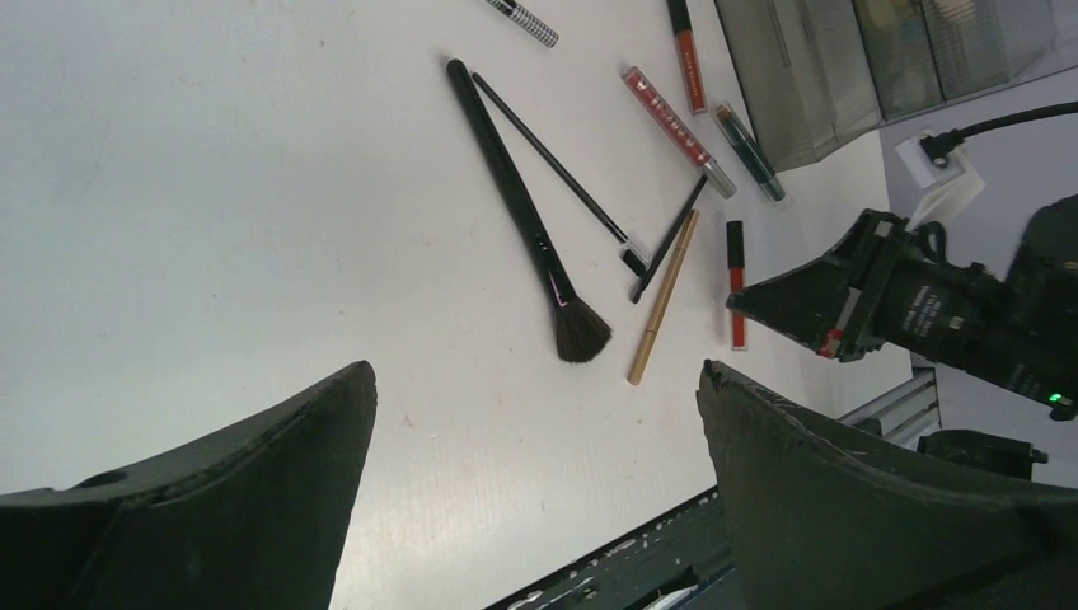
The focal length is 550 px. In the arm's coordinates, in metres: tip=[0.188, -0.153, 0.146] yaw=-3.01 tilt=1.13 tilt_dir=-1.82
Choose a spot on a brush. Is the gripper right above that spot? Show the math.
Brush: at (581, 329)
Where the gripper would land: (355, 372)
Error right in the image: about 0.136 m
Error up in the image: about 0.025 m
Image right, in the arm's axes = (cos(yaw), sin(yaw)) = (cos(-3.01), sin(-3.01)) = (-0.991, -0.131)
Image up, in the arm's axes = (-sin(yaw), cos(yaw)) = (0.131, -0.991)
Move = error right * image right + error up * image up = 0.136 * (-0.991, -0.131) + 0.025 * (0.131, -0.991) = (-0.132, -0.043) m
Goal = tip + move = (0.188, -0.153) + (-0.132, -0.043) = (0.056, -0.196) m
Distance to move = sqrt((-0.132)^2 + (-0.043)^2) = 0.139 m
Lined up (within 0.02 m)? 0.139 >= 0.02, so no
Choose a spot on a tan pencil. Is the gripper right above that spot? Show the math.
Tan pencil: at (694, 216)
Where the gripper would land: (355, 372)
Error right in the image: about 0.261 m
Error up in the image: about 0.121 m
Image right, in the arm's axes = (cos(yaw), sin(yaw)) = (cos(-3.01), sin(-3.01)) = (-0.991, -0.131)
Image up, in the arm's axes = (-sin(yaw), cos(yaw)) = (0.131, -0.991)
Move = error right * image right + error up * image up = 0.261 * (-0.991, -0.131) + 0.121 * (0.131, -0.991) = (-0.243, -0.154) m
Goal = tip + move = (0.188, -0.153) + (-0.243, -0.154) = (-0.055, -0.307) m
Distance to move = sqrt((-0.243)^2 + (-0.154)^2) = 0.288 m
Lined up (within 0.02 m)? 0.288 >= 0.02, so no
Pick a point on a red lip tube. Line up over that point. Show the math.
Red lip tube: at (690, 43)
Where the gripper would land: (355, 372)
Error right in the image: about 0.254 m
Error up in the image: about 0.261 m
Image right, in the arm's axes = (cos(yaw), sin(yaw)) = (cos(-3.01), sin(-3.01)) = (-0.991, -0.131)
Image up, in the arm's axes = (-sin(yaw), cos(yaw)) = (0.131, -0.991)
Move = error right * image right + error up * image up = 0.254 * (-0.991, -0.131) + 0.261 * (0.131, -0.991) = (-0.218, -0.292) m
Goal = tip + move = (0.188, -0.153) + (-0.218, -0.292) = (-0.030, -0.445) m
Distance to move = sqrt((-0.218)^2 + (-0.292)^2) = 0.364 m
Lined up before the move (within 0.02 m)? 0.364 >= 0.02, so no
